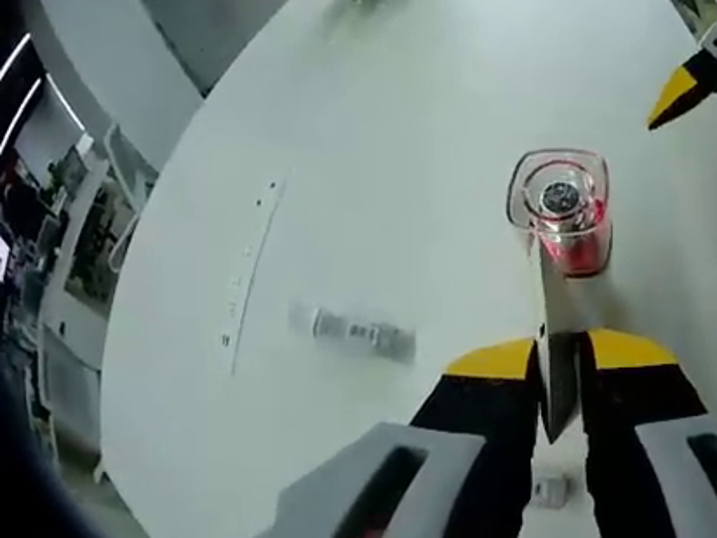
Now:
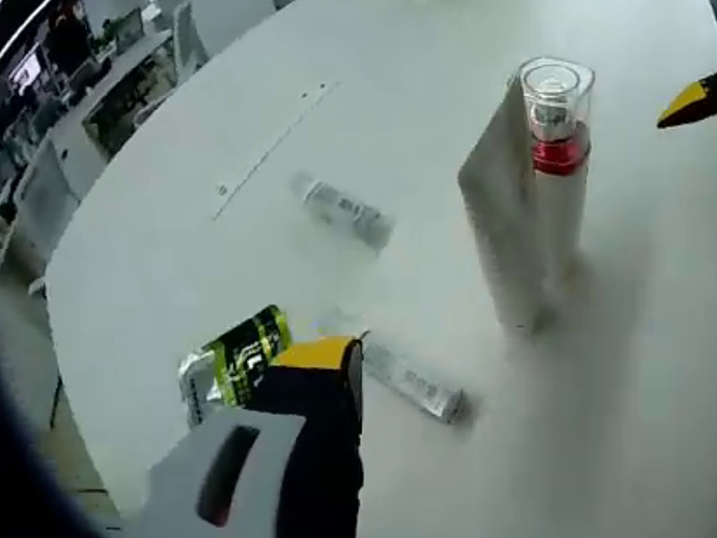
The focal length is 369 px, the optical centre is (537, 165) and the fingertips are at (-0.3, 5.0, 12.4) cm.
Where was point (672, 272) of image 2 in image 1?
[711, 281]
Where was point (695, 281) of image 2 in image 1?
out of view
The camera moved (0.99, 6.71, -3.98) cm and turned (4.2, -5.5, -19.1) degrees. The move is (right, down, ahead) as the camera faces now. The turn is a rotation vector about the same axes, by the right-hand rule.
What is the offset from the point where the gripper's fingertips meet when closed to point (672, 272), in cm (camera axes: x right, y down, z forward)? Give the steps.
In image 1: (711, 281)
Lens distortion: too large to triangulate
Depth by eye ≈ 28.2 cm
Right of the camera ≈ 11.2 cm
Down from the camera ≈ 8.9 cm
From the fingertips = (right, down, depth) - fingertips = (11.2, 8.9, 28.2) - (-0.3, 5.0, 12.4) = (11.5, 3.9, 15.8) cm
Between the fingers? no
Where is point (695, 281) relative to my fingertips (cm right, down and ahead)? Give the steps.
In image 1: out of view, so can't triangulate
Depth by eye ≈ 27.4 cm
Right of the camera ≈ 13.0 cm
Down from the camera ≈ 9.6 cm
From the fingertips = (right, down, depth) - fingertips = (13.0, 9.6, 27.4) - (-0.3, 5.0, 12.4) = (13.3, 4.6, 15.0) cm
Between the fingers? no
